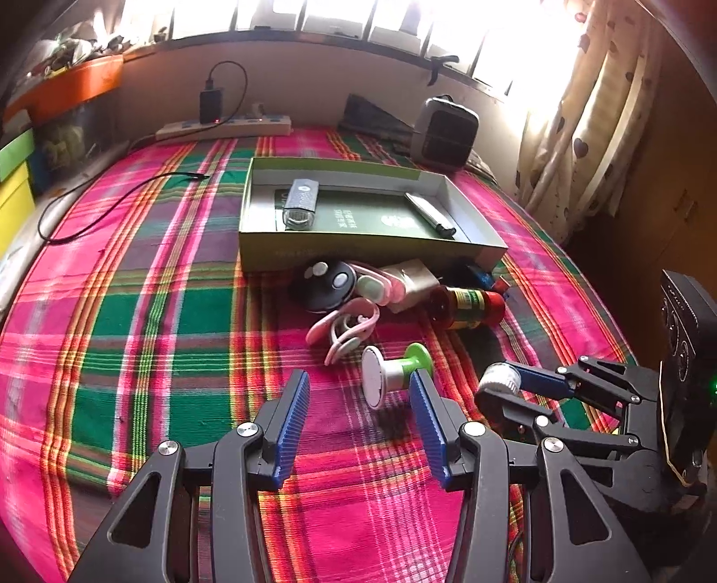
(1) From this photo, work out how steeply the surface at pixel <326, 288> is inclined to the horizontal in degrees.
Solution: 30
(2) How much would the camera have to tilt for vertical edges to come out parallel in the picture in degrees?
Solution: 45
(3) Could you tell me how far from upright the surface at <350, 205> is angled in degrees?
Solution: 89
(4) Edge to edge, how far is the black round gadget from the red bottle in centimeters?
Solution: 5.8
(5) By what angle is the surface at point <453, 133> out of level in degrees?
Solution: 85
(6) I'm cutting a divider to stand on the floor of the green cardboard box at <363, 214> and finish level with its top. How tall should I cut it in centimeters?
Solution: 3.4
